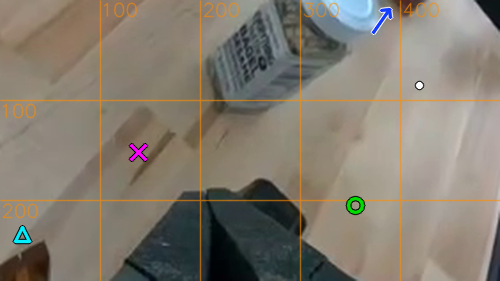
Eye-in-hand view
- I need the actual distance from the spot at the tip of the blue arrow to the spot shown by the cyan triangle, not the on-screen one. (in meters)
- 0.397 metres
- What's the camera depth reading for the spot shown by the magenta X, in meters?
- 0.326 metres
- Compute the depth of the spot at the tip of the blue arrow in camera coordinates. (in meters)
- 0.542 metres
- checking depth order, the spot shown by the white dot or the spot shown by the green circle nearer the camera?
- the spot shown by the green circle
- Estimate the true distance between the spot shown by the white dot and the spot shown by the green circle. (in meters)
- 0.156 metres
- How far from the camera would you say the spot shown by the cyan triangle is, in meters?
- 0.268 metres
